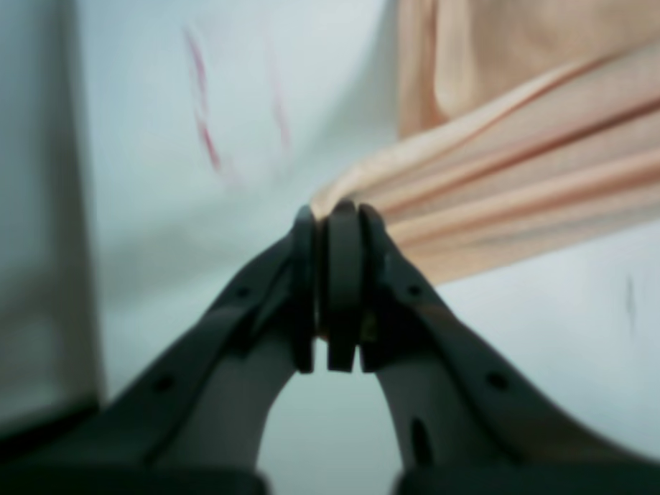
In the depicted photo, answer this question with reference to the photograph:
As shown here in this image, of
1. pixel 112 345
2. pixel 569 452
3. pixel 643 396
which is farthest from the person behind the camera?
pixel 112 345

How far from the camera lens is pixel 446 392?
65mm

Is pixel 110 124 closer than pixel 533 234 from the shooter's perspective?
No

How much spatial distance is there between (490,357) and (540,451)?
0.064ft

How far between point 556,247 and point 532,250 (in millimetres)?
15

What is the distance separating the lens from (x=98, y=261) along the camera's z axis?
0.397 m

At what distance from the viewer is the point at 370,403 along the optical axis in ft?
0.959

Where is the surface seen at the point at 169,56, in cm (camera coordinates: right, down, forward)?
(-16.1, -19.1, 39.3)

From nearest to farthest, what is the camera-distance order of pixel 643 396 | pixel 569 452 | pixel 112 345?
pixel 569 452 → pixel 643 396 → pixel 112 345

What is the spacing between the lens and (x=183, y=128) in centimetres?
38.2

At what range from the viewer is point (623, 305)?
0.246 meters

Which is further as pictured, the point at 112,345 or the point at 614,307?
the point at 112,345

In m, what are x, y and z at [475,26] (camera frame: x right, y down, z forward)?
(0.100, -0.152, 0.269)

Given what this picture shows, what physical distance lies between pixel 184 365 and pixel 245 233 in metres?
0.286

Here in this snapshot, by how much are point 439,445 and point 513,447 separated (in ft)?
0.071

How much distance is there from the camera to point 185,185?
1.228 ft

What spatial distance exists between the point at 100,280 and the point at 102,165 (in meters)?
0.121

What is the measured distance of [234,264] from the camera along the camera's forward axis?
345mm

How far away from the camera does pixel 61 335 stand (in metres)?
0.443

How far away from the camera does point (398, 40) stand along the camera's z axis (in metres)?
0.315

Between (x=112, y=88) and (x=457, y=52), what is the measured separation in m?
0.349

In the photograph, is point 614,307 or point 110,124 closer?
point 614,307

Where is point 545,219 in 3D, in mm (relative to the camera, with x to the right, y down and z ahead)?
(136, -18, 244)
